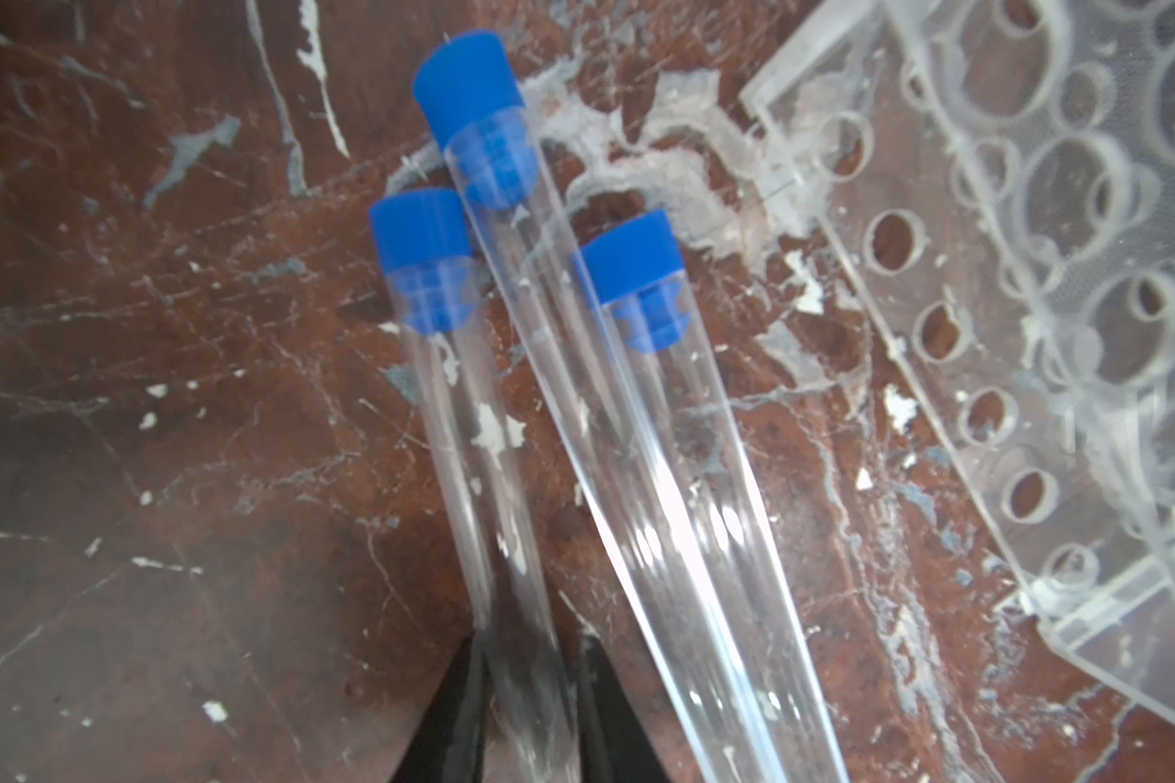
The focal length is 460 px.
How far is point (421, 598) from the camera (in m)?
0.095
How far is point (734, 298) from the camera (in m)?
0.089
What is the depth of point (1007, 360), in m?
0.092
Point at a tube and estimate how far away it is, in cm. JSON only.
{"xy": [418, 221], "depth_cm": 7.9}
